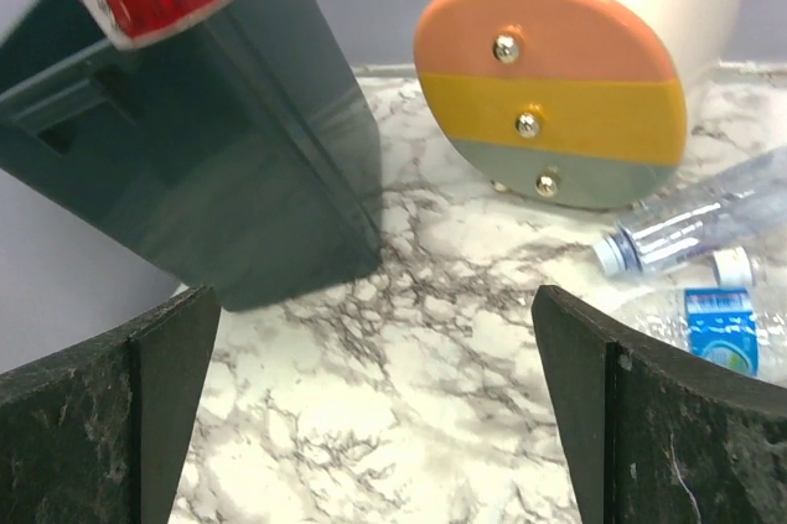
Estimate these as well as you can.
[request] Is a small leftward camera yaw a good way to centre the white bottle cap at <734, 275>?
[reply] No
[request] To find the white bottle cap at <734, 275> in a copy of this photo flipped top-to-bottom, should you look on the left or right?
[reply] Right
